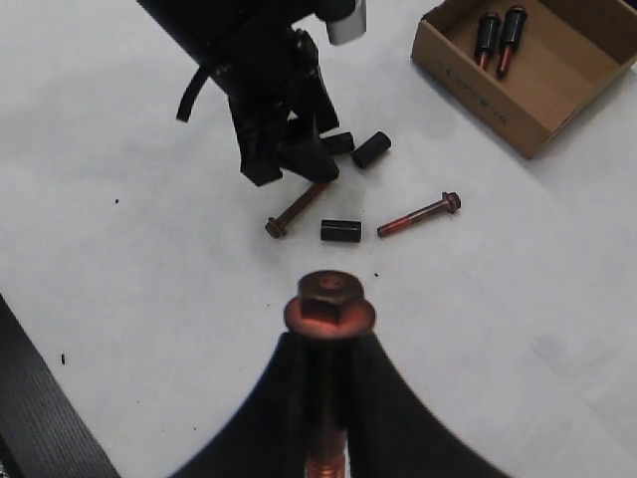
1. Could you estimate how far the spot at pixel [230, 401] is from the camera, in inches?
15.2 inches.
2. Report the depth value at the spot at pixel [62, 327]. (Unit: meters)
0.408 meters.
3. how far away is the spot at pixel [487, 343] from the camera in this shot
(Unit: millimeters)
396 millimeters.
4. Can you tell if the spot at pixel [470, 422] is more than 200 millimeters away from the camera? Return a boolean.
True
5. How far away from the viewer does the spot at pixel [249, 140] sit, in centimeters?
32.7 centimeters.
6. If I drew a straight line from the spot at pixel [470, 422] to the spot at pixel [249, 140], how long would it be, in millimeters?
268 millimeters.
